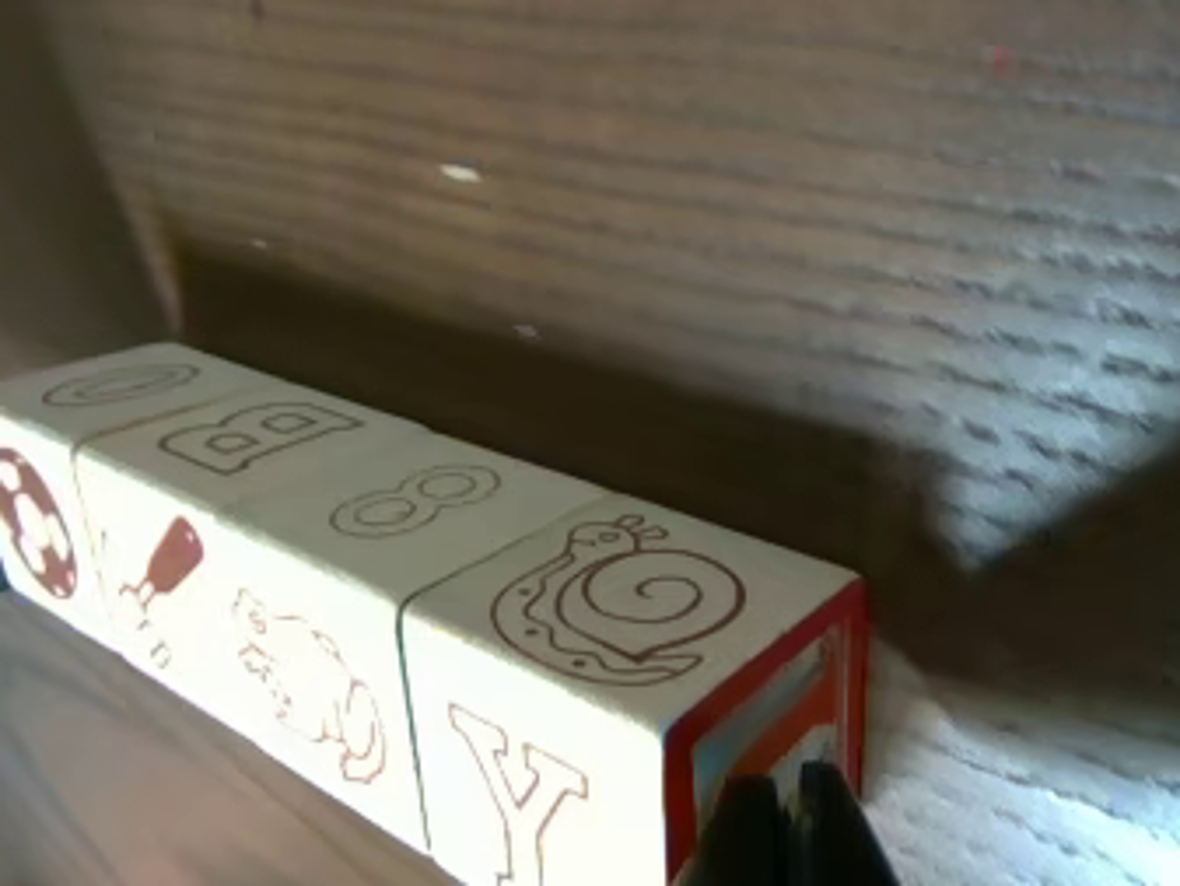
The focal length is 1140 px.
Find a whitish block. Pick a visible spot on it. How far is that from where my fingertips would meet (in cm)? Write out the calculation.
Where the fingertips would meet: pixel (757, 864), depth ≈ 9.5 cm
Whitish block: pixel (635, 660), depth ≈ 9.1 cm
Forward = object depth − fingertip depth = 9.1 − 9.5 = -0.4 cm
Right of the fingertips ≈ -1.0 cm
Down from the fingertips ≈ -1.8 cm
Distance = √(forward² + right² + down²) = √((-0.4)² + (-1.0)² + (-1.8)²) = 2.1 cm
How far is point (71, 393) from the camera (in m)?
0.142
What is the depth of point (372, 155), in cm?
12.7
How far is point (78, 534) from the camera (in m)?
0.133
